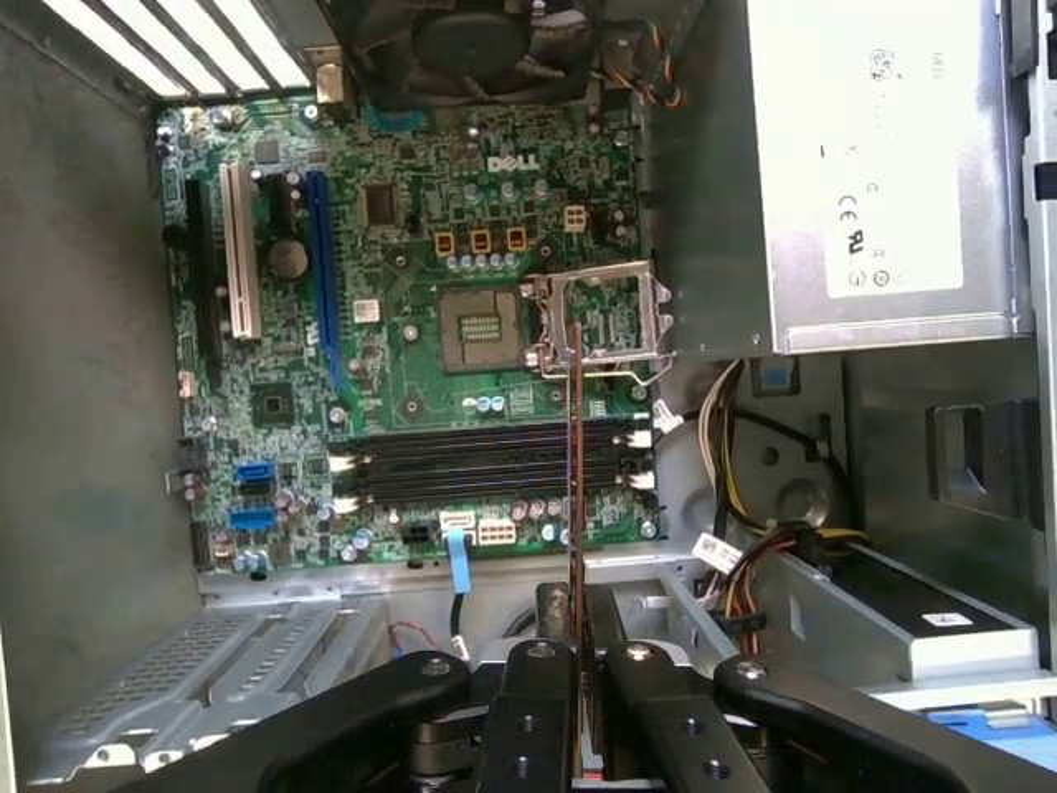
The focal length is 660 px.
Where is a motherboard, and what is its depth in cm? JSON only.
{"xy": [383, 276], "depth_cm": 33.7}
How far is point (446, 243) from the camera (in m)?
0.33
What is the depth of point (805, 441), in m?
0.35
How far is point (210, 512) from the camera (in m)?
0.34
